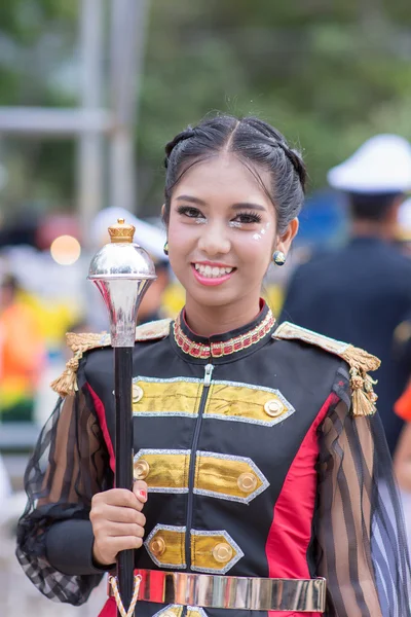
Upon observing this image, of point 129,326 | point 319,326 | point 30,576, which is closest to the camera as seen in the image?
point 129,326

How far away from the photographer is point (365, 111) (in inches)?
1718

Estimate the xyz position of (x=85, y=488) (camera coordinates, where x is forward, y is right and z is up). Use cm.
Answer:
(369, -25, -38)

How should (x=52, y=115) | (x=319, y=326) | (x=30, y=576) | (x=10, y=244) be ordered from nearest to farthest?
(x=30, y=576) → (x=319, y=326) → (x=52, y=115) → (x=10, y=244)

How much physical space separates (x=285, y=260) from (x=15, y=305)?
1224 centimetres

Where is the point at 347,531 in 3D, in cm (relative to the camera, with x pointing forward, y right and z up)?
(338, 27, -43)

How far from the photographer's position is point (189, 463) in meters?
3.39

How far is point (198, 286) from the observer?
345cm

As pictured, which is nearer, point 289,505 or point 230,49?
point 289,505

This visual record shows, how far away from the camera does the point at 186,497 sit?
3377 millimetres

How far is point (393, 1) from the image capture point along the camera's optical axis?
1903 inches

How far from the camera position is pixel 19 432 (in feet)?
37.6

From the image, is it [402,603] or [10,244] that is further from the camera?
[10,244]

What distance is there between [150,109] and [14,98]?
95.1ft

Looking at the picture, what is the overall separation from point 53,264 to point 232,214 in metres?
20.9

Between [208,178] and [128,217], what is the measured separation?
3723 millimetres

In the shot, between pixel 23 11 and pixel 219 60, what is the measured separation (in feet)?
101

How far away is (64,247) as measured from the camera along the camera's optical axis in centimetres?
2777

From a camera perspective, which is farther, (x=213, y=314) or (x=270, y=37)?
(x=270, y=37)

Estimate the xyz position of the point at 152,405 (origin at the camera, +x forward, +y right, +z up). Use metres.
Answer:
(3.53, -0.11, -0.19)

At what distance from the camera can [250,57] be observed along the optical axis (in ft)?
157

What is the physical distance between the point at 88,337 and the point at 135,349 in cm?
13

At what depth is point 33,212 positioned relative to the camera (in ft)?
126
